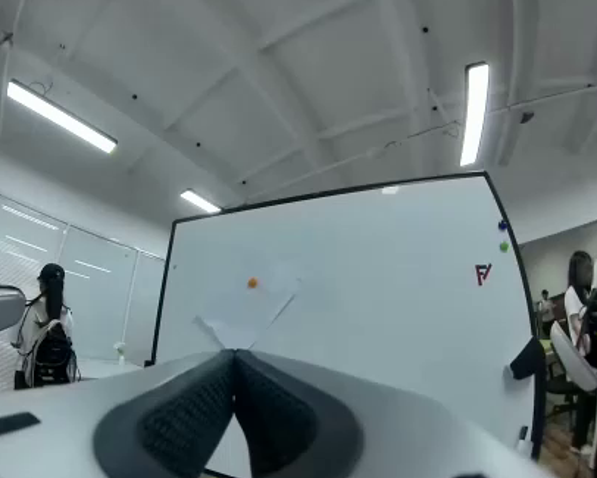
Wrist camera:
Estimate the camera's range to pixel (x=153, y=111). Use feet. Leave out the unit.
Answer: 7.6
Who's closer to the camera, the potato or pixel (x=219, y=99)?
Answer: Not found
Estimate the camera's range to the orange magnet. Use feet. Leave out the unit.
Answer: 2.3
